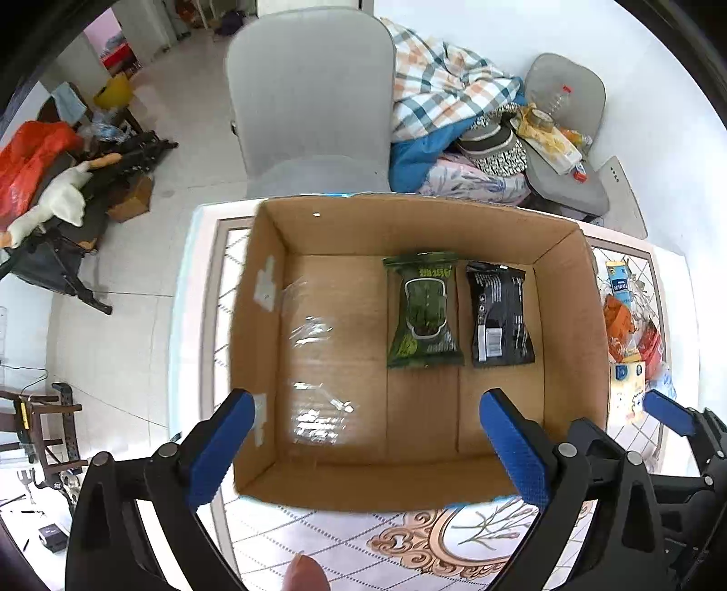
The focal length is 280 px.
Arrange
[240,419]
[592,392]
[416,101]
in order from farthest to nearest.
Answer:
[416,101] → [592,392] → [240,419]

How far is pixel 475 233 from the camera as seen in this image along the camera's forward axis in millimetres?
259

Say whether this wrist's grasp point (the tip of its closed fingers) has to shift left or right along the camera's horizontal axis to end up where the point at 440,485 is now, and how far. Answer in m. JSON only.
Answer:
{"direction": "right", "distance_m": 0.065}

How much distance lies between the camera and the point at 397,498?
180mm

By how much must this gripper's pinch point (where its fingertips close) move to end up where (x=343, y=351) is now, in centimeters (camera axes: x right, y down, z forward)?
(-2.3, 0.9, 15.7)

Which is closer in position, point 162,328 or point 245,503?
point 245,503

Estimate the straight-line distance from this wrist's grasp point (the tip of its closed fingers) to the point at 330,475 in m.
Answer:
0.16

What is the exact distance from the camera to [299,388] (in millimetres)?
278

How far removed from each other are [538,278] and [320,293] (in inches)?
10.63

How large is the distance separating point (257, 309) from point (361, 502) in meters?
0.18

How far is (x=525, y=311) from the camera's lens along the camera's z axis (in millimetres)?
302

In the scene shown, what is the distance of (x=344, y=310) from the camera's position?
0.30m

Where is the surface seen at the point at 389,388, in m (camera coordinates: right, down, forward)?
(0.024, 0.083, 0.281)

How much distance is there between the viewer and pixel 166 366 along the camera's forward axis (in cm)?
95.1

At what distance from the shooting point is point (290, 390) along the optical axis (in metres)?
0.28

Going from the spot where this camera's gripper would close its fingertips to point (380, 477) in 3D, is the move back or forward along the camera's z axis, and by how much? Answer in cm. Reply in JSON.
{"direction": "forward", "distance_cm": 9.6}

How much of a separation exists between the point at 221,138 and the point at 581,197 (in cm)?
176.2

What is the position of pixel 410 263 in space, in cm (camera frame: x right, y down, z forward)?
(4.5, -4.6, 27.8)

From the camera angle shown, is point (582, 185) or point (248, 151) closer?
point (248, 151)

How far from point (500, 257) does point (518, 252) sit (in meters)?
0.02

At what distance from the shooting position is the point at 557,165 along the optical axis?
68.8 cm

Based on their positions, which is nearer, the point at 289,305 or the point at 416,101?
the point at 289,305

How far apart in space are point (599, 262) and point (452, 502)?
424mm

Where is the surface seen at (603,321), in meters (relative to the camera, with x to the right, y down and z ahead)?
(0.227, 0.012, 0.194)

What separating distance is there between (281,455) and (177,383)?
0.16 metres

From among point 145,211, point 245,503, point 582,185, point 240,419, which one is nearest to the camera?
point 240,419

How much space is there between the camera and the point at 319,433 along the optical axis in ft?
0.88
